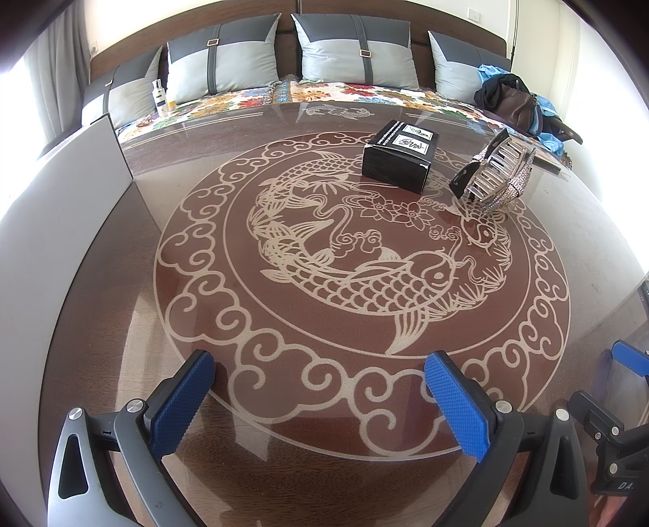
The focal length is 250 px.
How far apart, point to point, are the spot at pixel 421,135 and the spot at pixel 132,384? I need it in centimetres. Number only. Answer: 31.1
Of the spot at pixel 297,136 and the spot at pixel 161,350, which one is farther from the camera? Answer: spot at pixel 297,136
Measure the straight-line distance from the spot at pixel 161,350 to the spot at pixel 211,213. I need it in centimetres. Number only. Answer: 11.3
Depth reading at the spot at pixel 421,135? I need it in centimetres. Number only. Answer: 20.6
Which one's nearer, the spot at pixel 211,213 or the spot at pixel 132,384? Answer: spot at pixel 132,384
